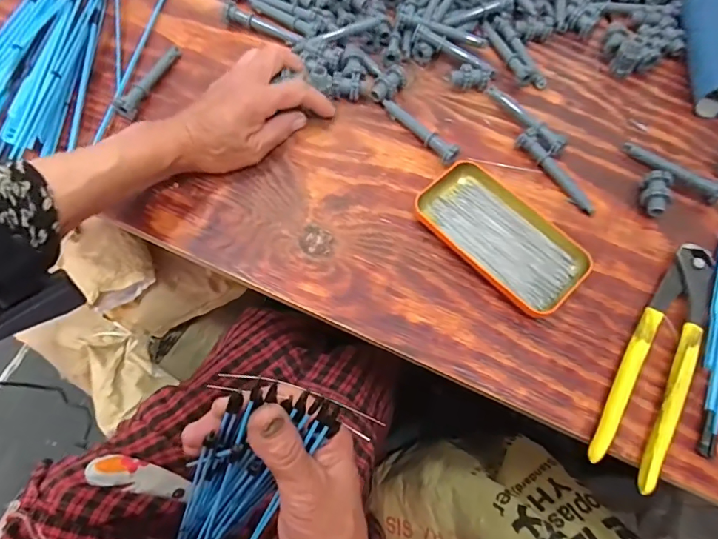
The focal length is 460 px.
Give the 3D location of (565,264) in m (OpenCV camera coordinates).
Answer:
(0.175, -0.004, 0.387)

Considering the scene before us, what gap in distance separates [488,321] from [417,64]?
286mm

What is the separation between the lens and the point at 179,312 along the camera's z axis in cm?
76.6

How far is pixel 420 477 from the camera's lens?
80.5cm

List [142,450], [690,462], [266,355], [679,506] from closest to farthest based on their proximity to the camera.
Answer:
[690,462]
[142,450]
[266,355]
[679,506]

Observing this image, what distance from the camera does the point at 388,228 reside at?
400 millimetres

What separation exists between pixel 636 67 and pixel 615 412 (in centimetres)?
37.6

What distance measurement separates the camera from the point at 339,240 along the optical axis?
39.2 centimetres

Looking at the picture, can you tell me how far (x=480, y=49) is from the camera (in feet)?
1.621

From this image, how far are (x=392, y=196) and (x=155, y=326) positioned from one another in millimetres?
546

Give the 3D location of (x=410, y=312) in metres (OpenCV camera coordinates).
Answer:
(0.041, 0.034, 0.368)

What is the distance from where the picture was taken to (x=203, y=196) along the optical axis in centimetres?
40.7

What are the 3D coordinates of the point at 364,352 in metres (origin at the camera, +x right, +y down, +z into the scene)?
(0.008, 0.113, 0.620)

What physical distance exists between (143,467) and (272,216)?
29.2 centimetres

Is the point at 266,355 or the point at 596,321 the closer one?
the point at 596,321

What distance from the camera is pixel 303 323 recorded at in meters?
0.638

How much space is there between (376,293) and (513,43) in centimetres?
32.3

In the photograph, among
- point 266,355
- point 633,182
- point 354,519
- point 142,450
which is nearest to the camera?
point 354,519

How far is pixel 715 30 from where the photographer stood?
0.486 meters

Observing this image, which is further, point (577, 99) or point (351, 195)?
point (577, 99)

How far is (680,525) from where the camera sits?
0.888 meters

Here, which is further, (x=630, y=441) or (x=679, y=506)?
(x=679, y=506)

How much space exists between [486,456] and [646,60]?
28.21 inches
